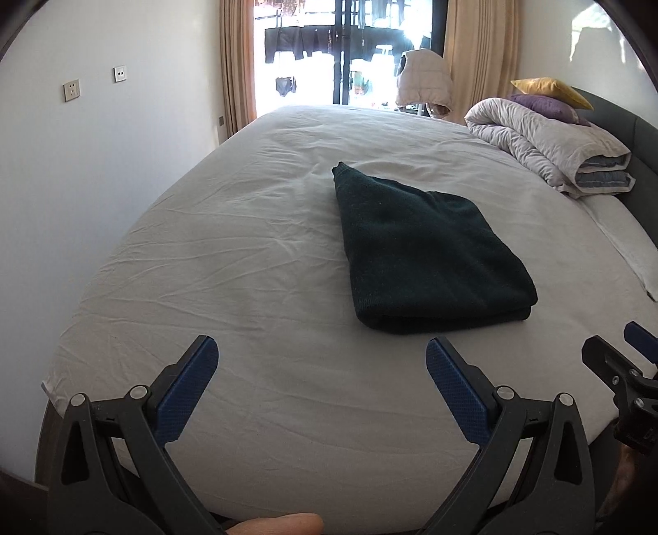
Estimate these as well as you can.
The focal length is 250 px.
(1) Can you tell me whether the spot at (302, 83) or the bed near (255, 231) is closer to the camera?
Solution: The bed near (255, 231).
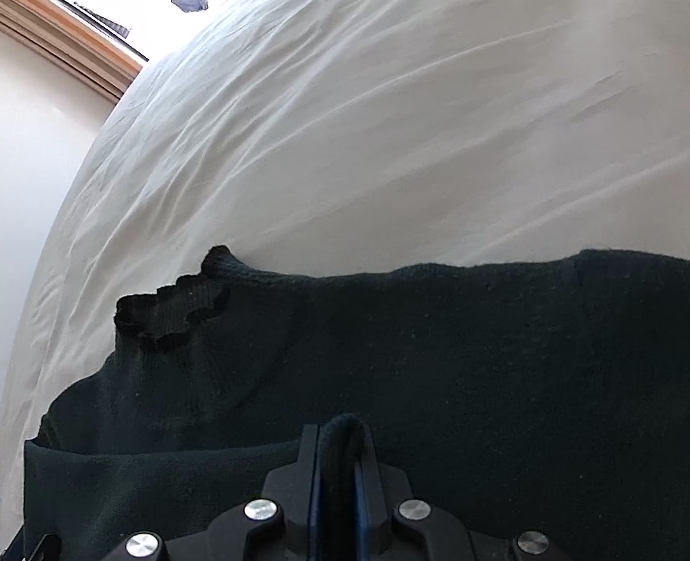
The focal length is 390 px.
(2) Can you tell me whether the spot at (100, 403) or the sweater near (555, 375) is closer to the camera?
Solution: The sweater near (555, 375).
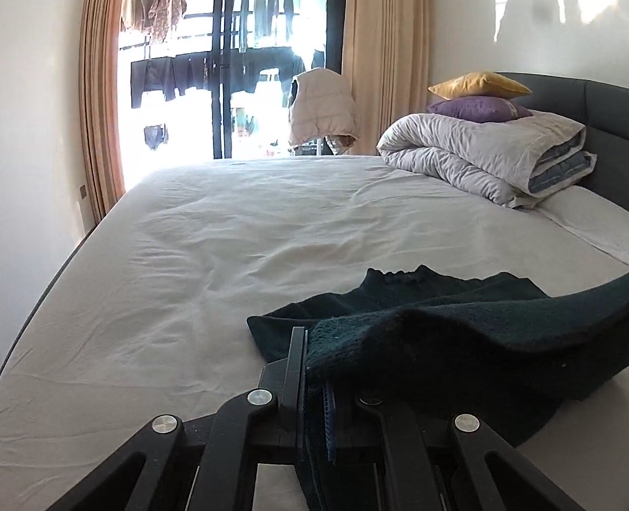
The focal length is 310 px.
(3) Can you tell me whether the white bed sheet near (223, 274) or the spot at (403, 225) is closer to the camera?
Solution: The white bed sheet near (223, 274).
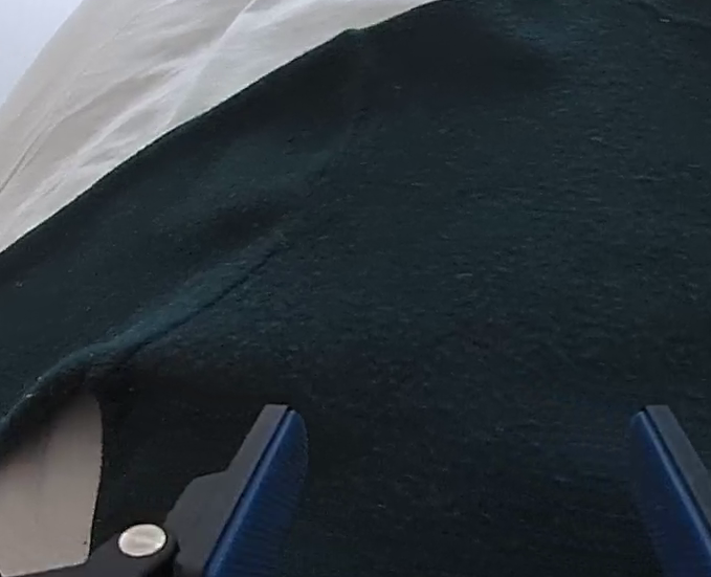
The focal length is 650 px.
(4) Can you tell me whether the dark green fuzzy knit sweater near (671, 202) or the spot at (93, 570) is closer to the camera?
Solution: The spot at (93, 570).
